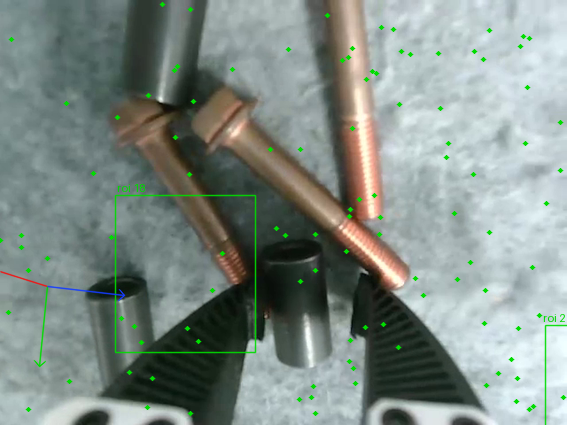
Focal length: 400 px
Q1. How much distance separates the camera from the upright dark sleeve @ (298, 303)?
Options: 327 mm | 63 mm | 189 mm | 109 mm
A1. 109 mm

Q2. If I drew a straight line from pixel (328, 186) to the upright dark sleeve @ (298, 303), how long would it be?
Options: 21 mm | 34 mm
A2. 34 mm

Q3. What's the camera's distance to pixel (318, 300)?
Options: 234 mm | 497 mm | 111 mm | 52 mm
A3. 111 mm

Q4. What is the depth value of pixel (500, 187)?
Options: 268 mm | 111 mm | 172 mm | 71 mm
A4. 111 mm

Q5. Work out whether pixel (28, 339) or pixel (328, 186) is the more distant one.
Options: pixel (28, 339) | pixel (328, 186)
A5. pixel (28, 339)

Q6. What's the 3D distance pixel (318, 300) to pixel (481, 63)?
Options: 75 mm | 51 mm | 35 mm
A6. 75 mm

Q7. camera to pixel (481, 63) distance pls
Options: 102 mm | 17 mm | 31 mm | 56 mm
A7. 102 mm

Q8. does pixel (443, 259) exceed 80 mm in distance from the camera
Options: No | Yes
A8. Yes

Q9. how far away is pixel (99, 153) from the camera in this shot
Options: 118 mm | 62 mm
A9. 118 mm

